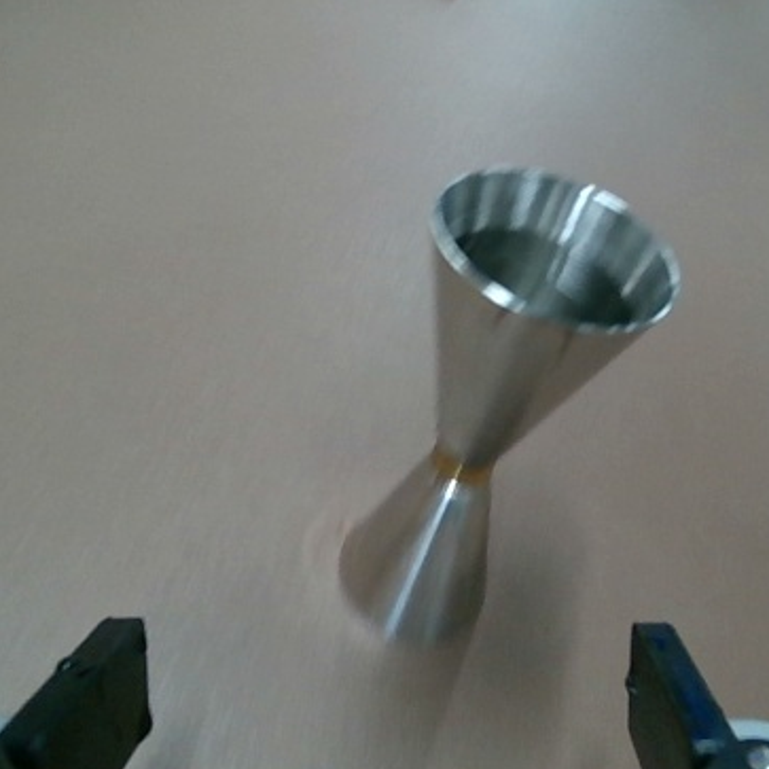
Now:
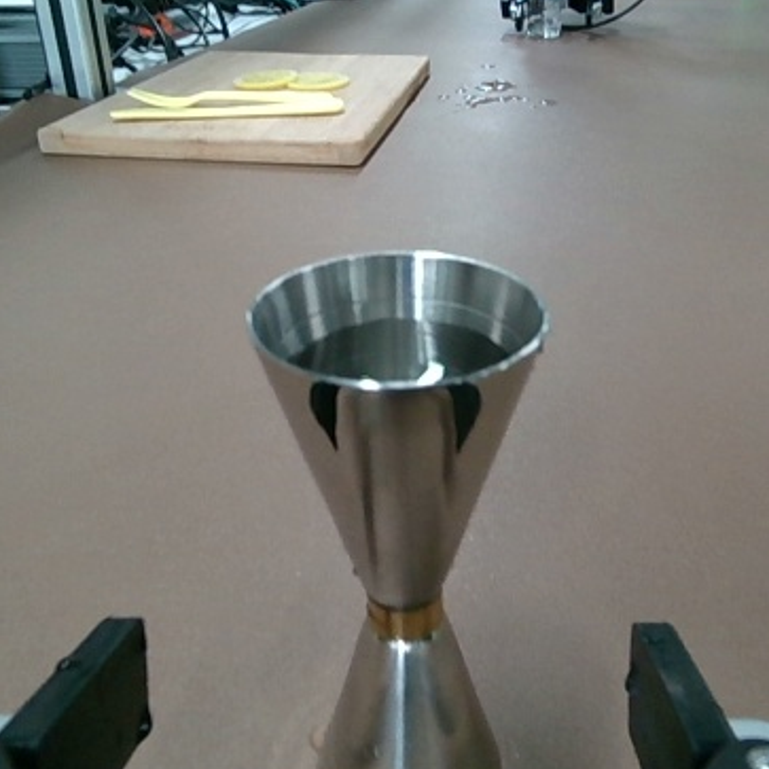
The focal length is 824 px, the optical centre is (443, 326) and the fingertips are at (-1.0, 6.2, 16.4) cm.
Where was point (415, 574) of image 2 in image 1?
[484, 445]
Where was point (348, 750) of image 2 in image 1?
[375, 548]
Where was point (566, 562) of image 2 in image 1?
[570, 440]
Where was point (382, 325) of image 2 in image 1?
[533, 240]
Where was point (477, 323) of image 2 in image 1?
[616, 274]
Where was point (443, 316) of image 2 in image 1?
[588, 255]
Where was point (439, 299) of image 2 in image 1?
[590, 239]
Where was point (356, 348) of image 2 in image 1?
[504, 250]
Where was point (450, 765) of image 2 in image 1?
[452, 584]
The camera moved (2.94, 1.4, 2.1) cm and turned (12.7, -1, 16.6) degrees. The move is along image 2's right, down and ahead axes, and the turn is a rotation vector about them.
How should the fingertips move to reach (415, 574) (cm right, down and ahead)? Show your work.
Match in image 1: (484, 445)
Lens distortion: small
With the camera's turn undone = (484, 445) rotated by (-12.7, 1, -16.6) degrees = (563, 618)
Parallax in x = 563 - 415 = 148 px
Pixels from centre = 563 - 443 = 120 px
Depth = (focal length · move right - pixels from centre · move ahead) / parallax = (824 · 2.94 - 120 · 2.1) / 148 = (2422.56 - 252) / 148 = 2170.56 / 148 = 14.7 cm
Right of the camera = (x - centre x) · depth / focal length = (415 - 443) · 14.7 / 824 = -0.5 cm
Down from the camera = (y - centre y) · depth / focal length = (574 - 326) · 14.7 / 824 = 4.4 cm
From the fingertips = (right, down, depth) - fingertips = (-0.5, 4.4, 14.7) - (-1.0, 6.2, 16.4) = (0.5, -1.8, -1.7) cm
Between the fingers? no
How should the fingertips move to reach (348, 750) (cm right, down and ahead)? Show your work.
Match in image 1: (375, 548)
Lens distortion: small
With the camera's turn undone = (375, 548) rotated by (-12.7, 1, -16.6) degrees = (484, 767)
Parallax in x = 484 - 348 = 136 px
Pixels from centre = 484 - 443 = 41 px
Depth = (focal length · move right - pixels from centre · move ahead) / parallax = (824 · 2.94 - 41 · 2.1) / 136 = (2422.56 - 86.1) / 136 = 2336.46 / 136 = 17.2 cm
Right of the camera = (x - centre x) · depth / focal length = (348 - 443) · 17.2 / 824 = -2.0 cm
Down from the camera = (y - centre y) · depth / focal length = (750 - 326) · 17.2 / 824 = 8.9 cm
From the fingertips = (right, down, depth) - fingertips = (-2.0, 8.9, 17.2) - (-1.0, 6.2, 16.4) = (-1.0, 2.7, 0.8) cm
Between the fingers? no
